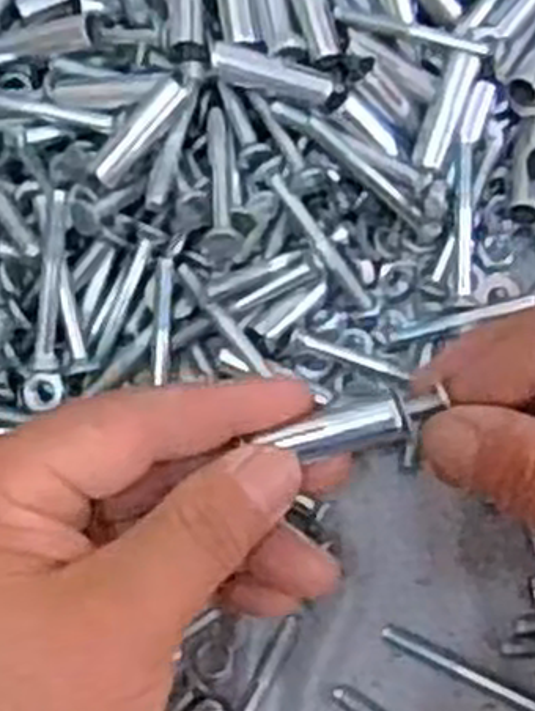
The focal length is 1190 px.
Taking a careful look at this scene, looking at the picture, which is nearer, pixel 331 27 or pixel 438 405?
pixel 438 405

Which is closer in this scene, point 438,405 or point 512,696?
point 438,405

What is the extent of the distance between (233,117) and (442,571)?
16.1 centimetres

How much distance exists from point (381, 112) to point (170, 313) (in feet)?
0.312

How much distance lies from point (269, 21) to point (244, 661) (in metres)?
0.203

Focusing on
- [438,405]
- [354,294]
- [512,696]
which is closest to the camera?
[438,405]

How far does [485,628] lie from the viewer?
1.161 feet

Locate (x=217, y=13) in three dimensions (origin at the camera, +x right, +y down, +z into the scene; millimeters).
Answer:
(-15, -110, 395)

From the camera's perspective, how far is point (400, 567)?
364mm

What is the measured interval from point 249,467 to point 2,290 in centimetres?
12.3

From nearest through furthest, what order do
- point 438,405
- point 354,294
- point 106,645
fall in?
1. point 106,645
2. point 438,405
3. point 354,294

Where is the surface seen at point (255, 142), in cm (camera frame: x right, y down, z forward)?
(-0.3, -6.9, 39.4)

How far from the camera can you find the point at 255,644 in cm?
35.4

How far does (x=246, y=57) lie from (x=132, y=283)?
0.081 m

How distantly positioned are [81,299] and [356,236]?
92mm

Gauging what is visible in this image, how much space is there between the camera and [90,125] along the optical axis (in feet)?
1.306

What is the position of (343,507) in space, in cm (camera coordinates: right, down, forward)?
(2.4, 4.8, 37.2)

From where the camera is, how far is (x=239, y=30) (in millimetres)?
392

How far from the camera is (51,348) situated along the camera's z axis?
14.88 inches

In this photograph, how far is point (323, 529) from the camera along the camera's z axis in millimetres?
368

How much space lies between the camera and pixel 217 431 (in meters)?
0.289

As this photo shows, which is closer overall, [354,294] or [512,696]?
[512,696]

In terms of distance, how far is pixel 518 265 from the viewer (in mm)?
403
